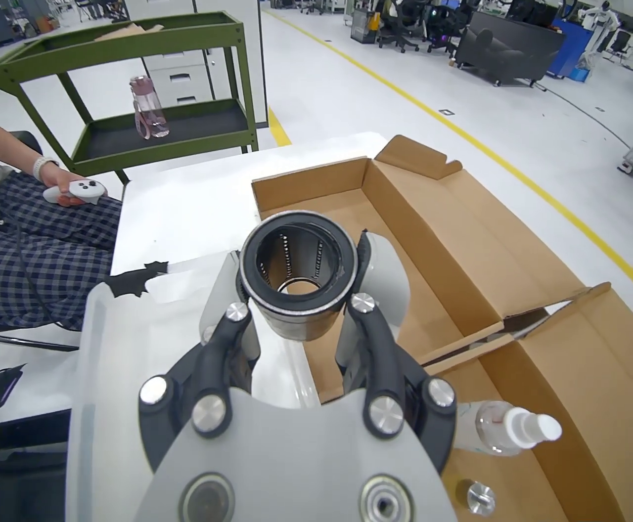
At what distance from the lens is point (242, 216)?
0.43 meters

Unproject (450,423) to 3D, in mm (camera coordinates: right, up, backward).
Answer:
(39, -47, -61)

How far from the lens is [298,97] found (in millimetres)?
2261

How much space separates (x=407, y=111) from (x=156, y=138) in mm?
2126

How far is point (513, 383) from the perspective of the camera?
9.34 inches

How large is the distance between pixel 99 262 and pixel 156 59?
5.292 feet

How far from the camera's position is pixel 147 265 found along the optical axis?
0.25m

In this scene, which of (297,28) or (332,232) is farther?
(297,28)

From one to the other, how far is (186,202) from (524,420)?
53.5cm

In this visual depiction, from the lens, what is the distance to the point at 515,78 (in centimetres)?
275.5

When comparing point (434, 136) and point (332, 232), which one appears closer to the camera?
point (332, 232)

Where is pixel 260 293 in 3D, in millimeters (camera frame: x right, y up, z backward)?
(-19, -17, -99)

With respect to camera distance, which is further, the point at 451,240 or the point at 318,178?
the point at 318,178

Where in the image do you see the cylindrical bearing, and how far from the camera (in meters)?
[296,317], 0.096 meters

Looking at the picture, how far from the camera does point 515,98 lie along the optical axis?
255.5 centimetres

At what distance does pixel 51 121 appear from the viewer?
1936 millimetres

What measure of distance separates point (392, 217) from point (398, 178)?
0.07m

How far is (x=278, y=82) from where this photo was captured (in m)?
2.48
